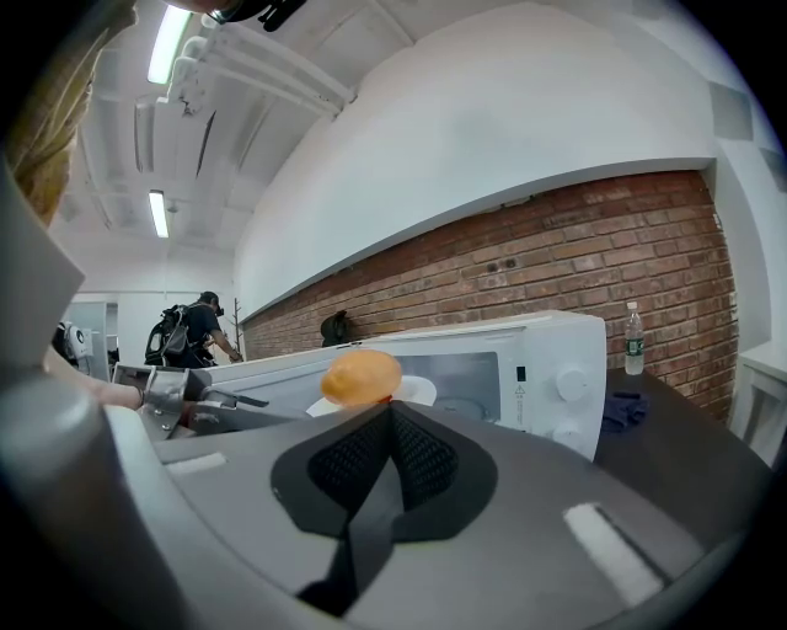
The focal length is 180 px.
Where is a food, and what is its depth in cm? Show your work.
Pixel: (362, 377)
Edge pixels: (321, 381), (401, 372)
Size in pixels = sqrt((401 - 321)**2 + (381 - 372)**2) = 81 px
Physical size ~ 9.1 cm
Depth = focal length * physical size / size in pixels = 180 * 9.1 / 81 = 20.2 cm
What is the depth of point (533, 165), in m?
0.432
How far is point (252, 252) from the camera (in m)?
2.259
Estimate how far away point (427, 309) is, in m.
0.842
